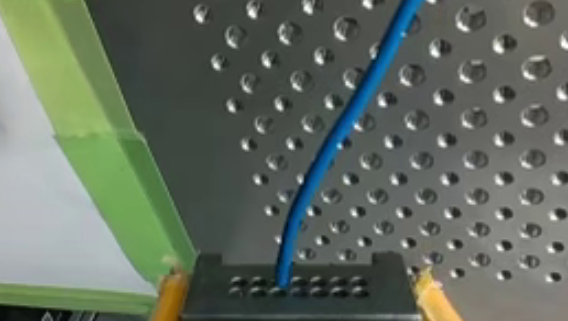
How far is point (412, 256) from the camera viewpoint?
0.30 m

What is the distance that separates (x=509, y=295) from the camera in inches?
12.01

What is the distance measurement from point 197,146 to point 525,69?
0.443 ft

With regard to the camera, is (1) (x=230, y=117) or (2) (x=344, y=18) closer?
(2) (x=344, y=18)

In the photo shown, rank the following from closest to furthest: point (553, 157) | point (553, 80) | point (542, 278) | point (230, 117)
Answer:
point (553, 80)
point (553, 157)
point (230, 117)
point (542, 278)

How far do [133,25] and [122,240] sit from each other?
13.9 cm

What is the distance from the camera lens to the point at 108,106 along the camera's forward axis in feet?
0.93

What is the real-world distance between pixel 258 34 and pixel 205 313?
0.499 ft

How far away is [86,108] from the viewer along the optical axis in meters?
0.29

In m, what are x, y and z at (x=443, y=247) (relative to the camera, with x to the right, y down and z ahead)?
(0.071, 0.039, 0.293)

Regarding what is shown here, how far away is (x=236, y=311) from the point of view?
0.10 metres

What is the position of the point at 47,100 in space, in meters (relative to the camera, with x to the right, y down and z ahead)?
(-0.102, -0.026, 0.289)

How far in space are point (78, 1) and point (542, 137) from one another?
0.18m

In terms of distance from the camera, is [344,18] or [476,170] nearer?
[344,18]

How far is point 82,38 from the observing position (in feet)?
0.85

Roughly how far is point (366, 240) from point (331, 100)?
0.270 ft

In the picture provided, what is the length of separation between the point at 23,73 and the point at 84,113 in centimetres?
2.9

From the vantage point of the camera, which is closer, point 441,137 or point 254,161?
point 441,137

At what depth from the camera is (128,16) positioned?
0.25 metres

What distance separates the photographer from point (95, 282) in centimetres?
39.4

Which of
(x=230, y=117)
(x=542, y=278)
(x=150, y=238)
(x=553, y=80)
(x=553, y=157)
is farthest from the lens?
(x=150, y=238)

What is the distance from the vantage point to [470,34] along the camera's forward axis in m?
0.22

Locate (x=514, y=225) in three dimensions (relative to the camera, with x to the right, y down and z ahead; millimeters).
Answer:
(95, 27, 273)
